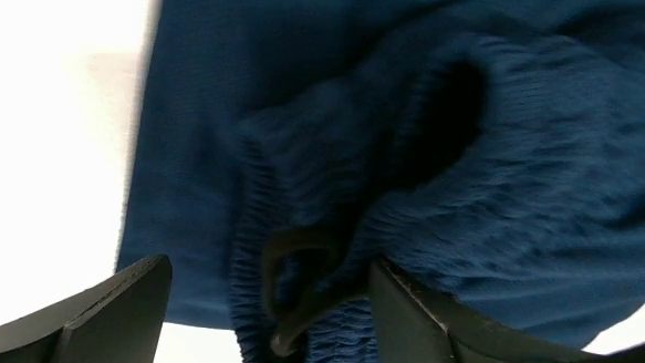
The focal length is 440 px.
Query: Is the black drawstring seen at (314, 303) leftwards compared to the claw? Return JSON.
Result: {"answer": false}
